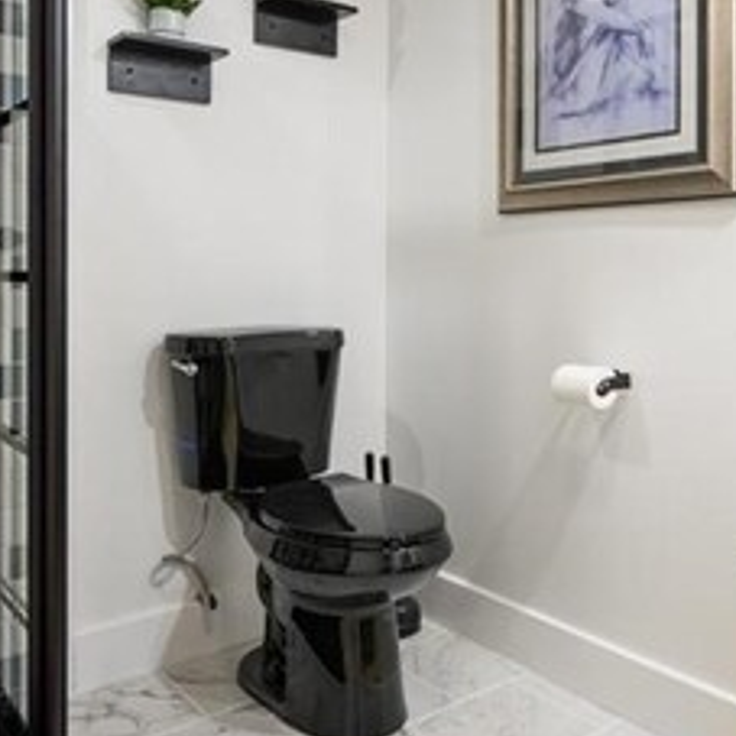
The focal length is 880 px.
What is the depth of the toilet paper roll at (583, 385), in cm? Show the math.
Opposite edges: (552, 372), (627, 391)
True size ≈ 17.1 cm
Size in pixels = √((627 − 552)² + (391 − 372)²) = 77 px
Distance = focal length × true size / size in pixels = 880 × 17.1 / 77 = 195.4 cm
